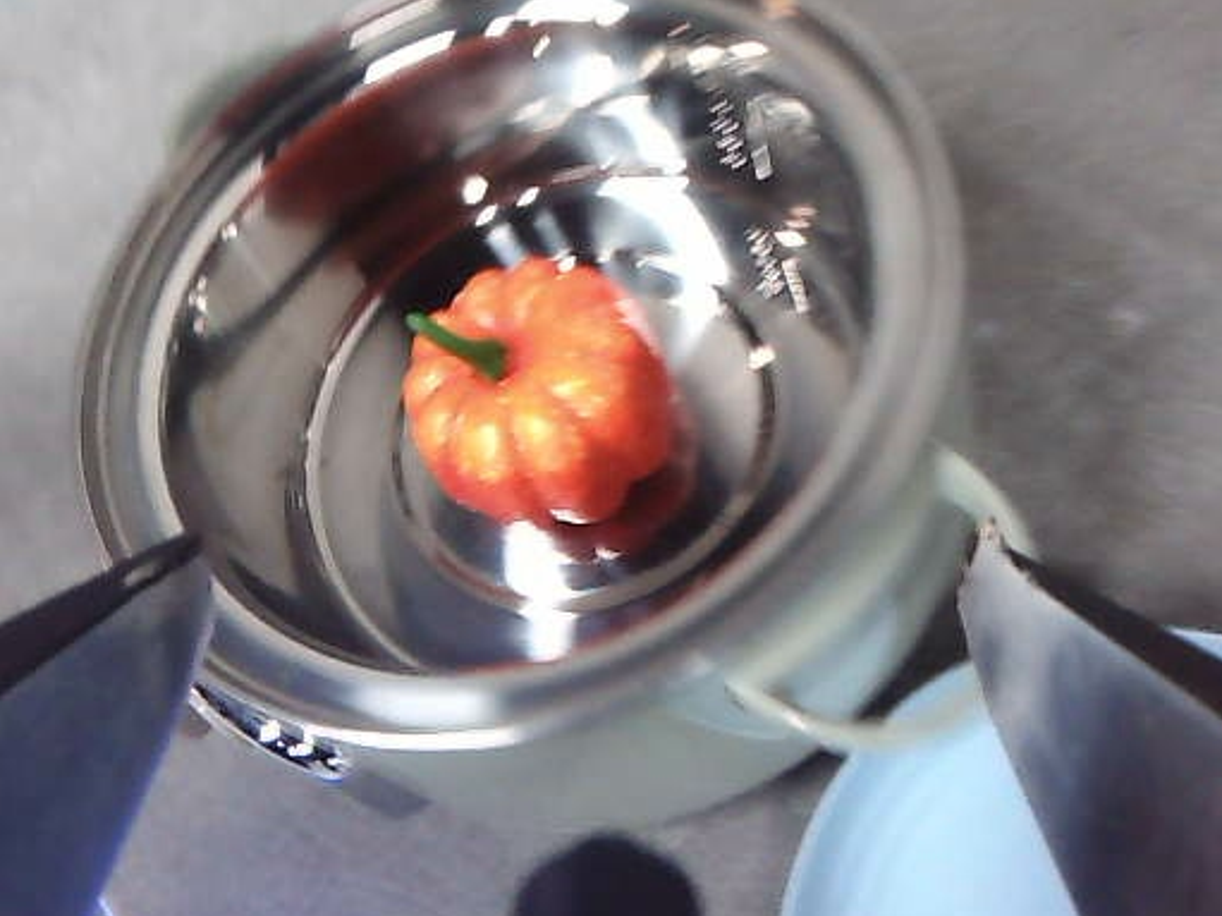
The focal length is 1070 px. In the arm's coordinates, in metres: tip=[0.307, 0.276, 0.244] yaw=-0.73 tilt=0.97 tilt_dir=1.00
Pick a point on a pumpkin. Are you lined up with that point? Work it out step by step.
Pumpkin: at (541, 393)
Spot straight below the gripper: (758, 860)
Error right in the picture: about -0.041 m
Error up in the picture: about 0.101 m
Picture right, in the arm's axes = (cos(yaw), sin(yaw)) = (cos(-0.73), sin(-0.73)) = (0.745, -0.667)
Picture up, in the arm's axes = (-sin(yaw), cos(yaw)) = (0.667, 0.745)
Move = error right * picture right + error up * picture up = -0.041 * (0.745, -0.667) + 0.101 * (0.667, 0.745) = (0.037, 0.103) m
New position = tip + move = (0.307, 0.276) + (0.037, 0.103) = (0.344, 0.379) m
Length of the move = sqrt(0.037^2 + 0.103^2) = 0.109 m
Lined up (within 0.02 m)? 0.109 >= 0.02, so no
